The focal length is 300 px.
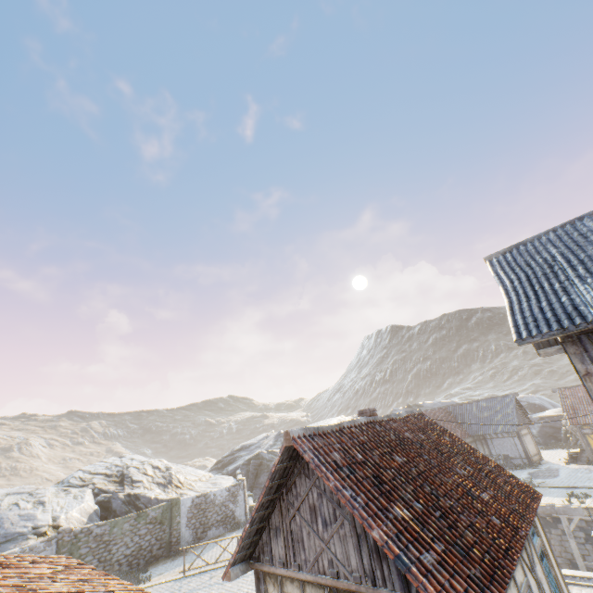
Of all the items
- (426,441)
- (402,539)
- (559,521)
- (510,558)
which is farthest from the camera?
(559,521)

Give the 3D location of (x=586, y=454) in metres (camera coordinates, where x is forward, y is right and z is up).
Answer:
(24.55, 23.97, -13.08)

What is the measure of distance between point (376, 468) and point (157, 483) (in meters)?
28.5

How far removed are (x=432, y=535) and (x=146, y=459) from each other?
37.1m

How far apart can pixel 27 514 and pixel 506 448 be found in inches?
1472

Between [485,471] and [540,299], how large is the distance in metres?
5.98

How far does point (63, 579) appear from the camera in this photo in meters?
7.50

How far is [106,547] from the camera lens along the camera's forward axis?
694 inches

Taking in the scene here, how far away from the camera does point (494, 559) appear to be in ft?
18.9

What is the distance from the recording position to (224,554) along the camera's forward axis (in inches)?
712

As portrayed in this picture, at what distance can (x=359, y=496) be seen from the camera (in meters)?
5.92

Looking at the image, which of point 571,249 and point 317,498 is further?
point 571,249

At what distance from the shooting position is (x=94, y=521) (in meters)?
20.1

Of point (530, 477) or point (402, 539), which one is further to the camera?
point (530, 477)

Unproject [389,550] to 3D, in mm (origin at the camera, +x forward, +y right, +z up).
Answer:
(4973, 1562, -4266)

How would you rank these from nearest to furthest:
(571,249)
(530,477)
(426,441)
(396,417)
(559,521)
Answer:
(571,249), (426,441), (396,417), (559,521), (530,477)

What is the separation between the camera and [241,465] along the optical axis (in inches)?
1435

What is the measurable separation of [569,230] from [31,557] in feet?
65.7

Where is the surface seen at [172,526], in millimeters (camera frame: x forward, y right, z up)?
(20266, -8455, -15738)

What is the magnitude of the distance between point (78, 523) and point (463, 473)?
76.8 ft

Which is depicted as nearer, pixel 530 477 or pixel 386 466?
pixel 386 466

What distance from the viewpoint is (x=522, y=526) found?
720cm

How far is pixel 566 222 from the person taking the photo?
27.0 ft
